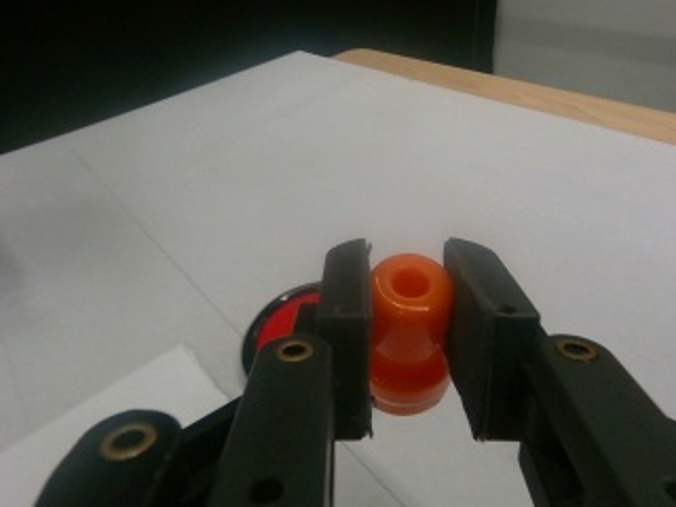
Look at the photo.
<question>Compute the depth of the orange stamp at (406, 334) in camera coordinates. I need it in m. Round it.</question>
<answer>0.09 m</answer>
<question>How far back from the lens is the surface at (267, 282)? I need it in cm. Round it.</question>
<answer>25 cm</answer>
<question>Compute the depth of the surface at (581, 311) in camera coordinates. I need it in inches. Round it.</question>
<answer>8 in</answer>
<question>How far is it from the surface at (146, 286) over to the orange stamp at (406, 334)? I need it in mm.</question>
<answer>215 mm</answer>
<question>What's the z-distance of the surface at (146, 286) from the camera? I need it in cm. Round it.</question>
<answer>27 cm</answer>
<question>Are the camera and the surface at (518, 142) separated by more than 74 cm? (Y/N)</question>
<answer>N</answer>
